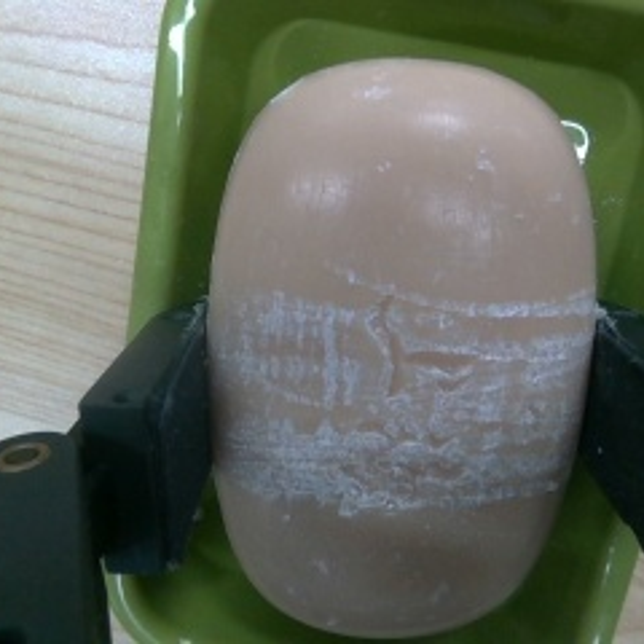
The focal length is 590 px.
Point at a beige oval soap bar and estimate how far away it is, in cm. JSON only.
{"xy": [401, 288], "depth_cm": 7.0}
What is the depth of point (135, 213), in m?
0.126
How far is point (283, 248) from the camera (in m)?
0.071
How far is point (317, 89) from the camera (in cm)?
7.3
